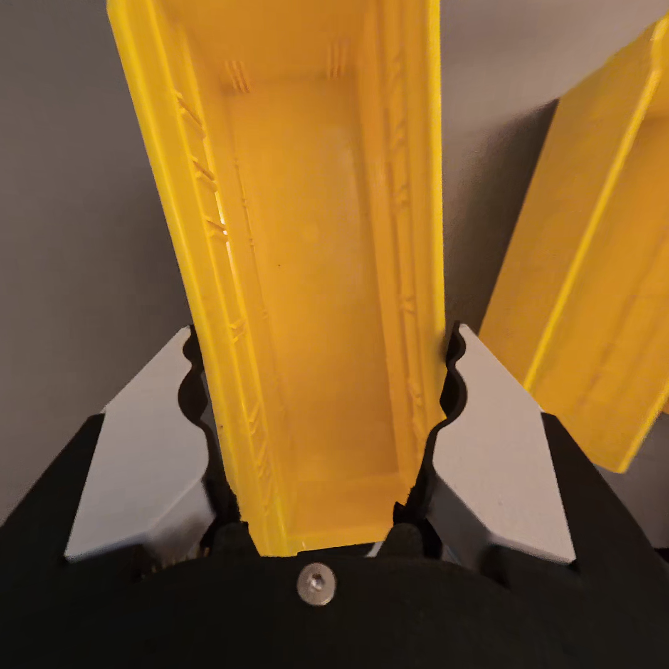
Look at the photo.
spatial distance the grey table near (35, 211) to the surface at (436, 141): 32.4 centimetres
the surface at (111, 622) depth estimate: 4.4 centimetres
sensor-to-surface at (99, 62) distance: 25.4 centimetres
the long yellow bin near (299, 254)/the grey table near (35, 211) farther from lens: the grey table
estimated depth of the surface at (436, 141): 12.2 centimetres
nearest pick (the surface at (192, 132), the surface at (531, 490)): the surface at (531, 490)
